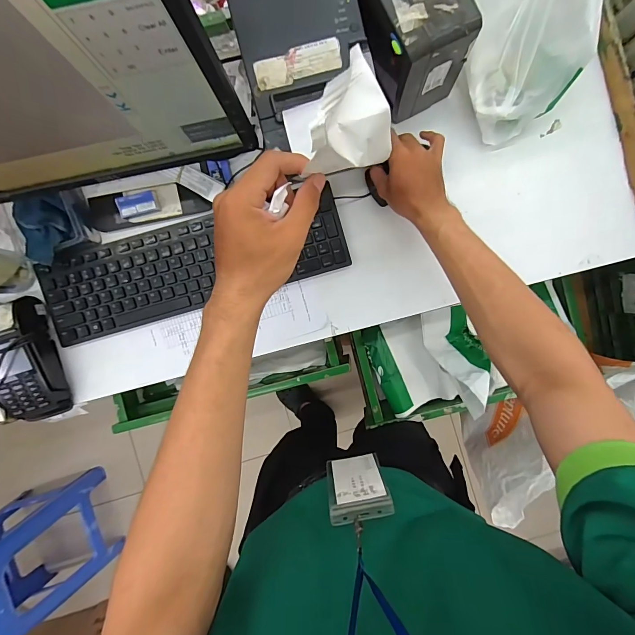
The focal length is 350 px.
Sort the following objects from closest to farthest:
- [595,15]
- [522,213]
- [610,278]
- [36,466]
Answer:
[595,15], [522,213], [610,278], [36,466]

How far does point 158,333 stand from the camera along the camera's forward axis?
0.560 meters

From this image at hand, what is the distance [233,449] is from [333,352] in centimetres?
41.3

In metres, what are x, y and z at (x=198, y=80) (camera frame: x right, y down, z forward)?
(-0.105, -0.216, 0.320)

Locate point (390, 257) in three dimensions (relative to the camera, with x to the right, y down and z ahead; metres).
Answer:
(0.117, -0.094, 0.532)

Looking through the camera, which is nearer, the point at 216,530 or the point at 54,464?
the point at 216,530

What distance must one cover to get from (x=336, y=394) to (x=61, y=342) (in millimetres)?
937

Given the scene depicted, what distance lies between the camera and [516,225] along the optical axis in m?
0.500

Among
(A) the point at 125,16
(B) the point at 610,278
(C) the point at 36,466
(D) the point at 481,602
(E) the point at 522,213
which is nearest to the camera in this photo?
(D) the point at 481,602

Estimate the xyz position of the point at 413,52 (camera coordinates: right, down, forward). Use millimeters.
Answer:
(106, -287, 357)

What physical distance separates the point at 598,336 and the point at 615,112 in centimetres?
45.6

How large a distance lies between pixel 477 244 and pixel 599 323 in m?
0.550

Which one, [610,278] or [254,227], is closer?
[254,227]

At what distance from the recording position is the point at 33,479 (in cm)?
159.6

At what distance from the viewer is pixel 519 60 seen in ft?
1.392

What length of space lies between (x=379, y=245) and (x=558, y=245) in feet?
0.885

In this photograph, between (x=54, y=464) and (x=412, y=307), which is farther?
(x=54, y=464)

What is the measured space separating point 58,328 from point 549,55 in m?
0.762

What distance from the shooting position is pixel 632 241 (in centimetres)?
47.7

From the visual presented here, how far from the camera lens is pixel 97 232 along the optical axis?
1.779 ft

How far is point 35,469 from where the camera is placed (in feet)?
5.248

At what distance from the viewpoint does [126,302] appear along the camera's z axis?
536 millimetres

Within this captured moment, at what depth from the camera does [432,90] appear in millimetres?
442
